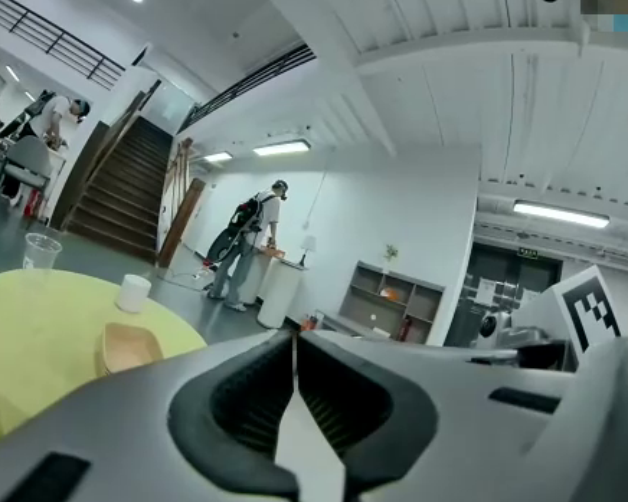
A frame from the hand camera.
Find a staircase. Give the pixel, then the depth in feet.
127,192, 8 ft
